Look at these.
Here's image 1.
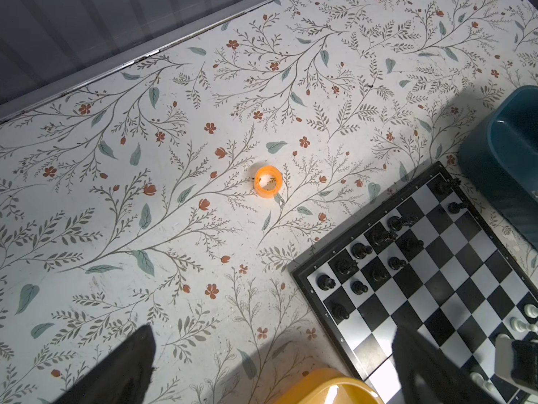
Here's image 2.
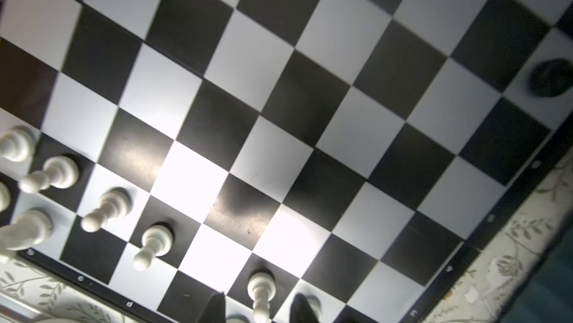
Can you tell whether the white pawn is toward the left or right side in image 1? right
